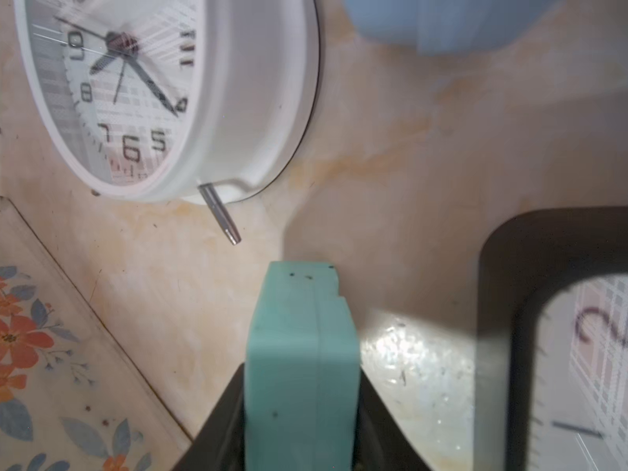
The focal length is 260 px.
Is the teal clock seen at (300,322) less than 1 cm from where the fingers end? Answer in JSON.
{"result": false}
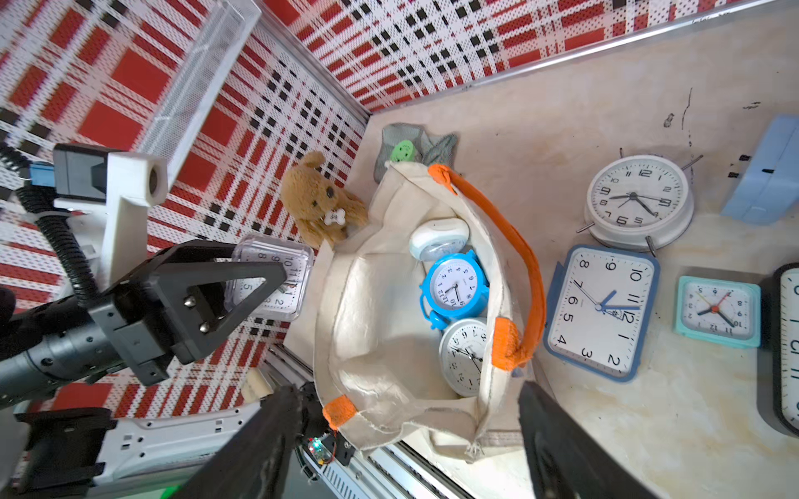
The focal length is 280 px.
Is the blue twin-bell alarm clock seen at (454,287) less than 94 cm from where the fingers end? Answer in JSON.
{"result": true}
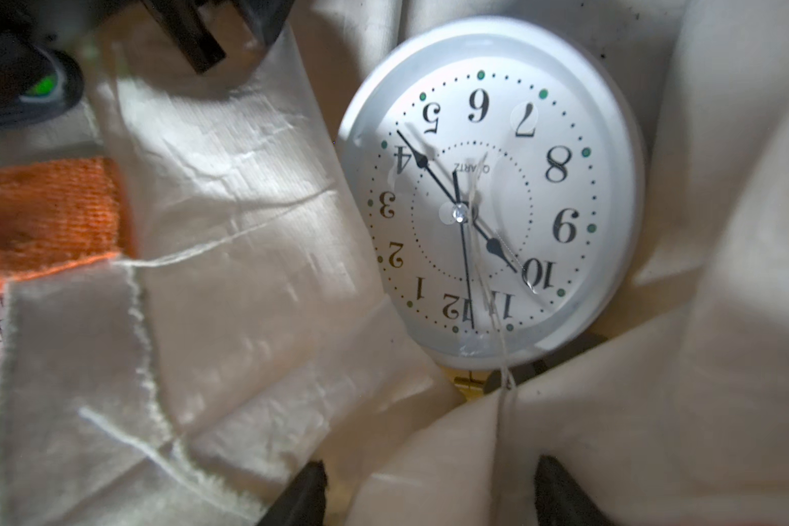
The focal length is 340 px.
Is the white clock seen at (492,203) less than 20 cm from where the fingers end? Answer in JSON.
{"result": true}
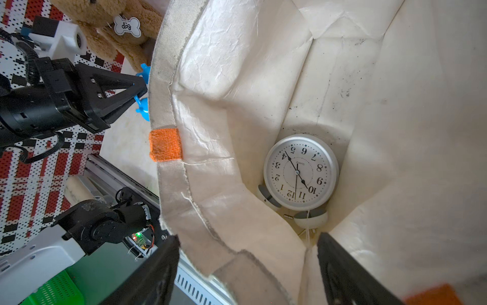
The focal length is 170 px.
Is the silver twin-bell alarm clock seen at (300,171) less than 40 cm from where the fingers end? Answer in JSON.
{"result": true}
